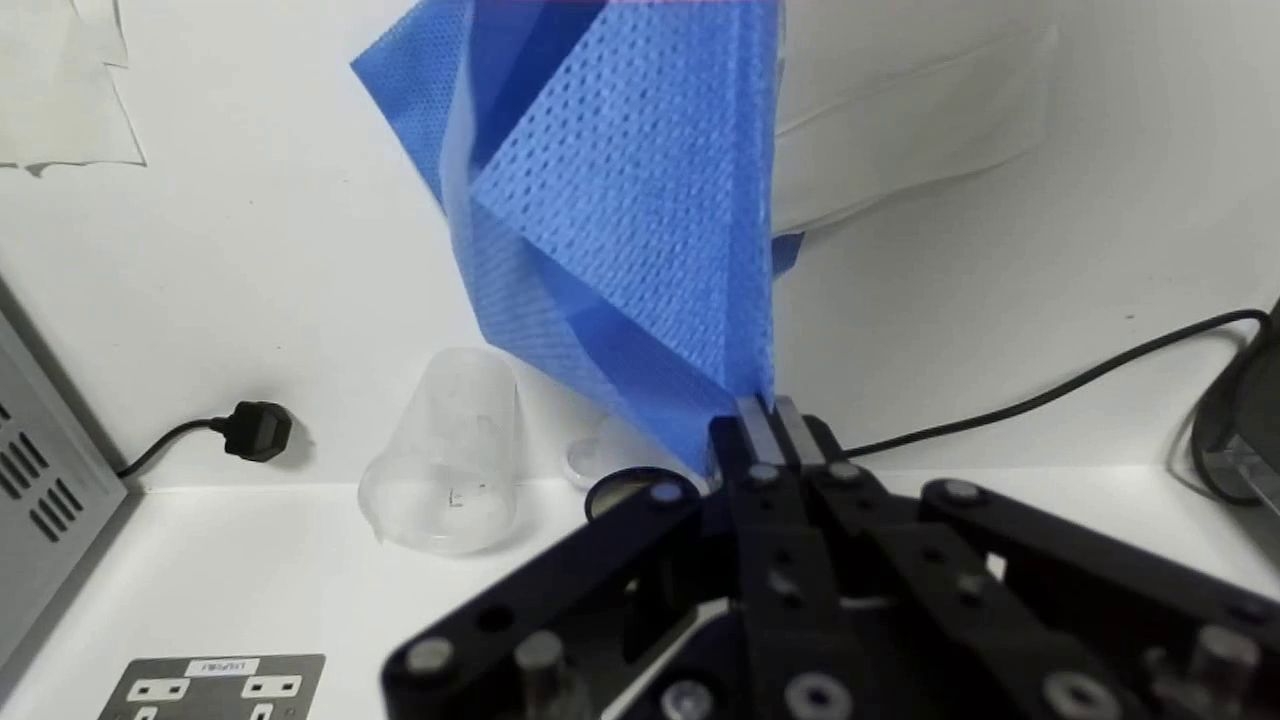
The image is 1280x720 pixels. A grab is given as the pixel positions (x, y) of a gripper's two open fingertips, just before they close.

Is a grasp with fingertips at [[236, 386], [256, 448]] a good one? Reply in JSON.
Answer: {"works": true}

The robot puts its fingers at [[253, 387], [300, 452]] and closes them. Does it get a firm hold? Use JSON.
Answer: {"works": true}

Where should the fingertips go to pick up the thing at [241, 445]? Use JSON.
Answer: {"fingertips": [[213, 391], [308, 452]]}

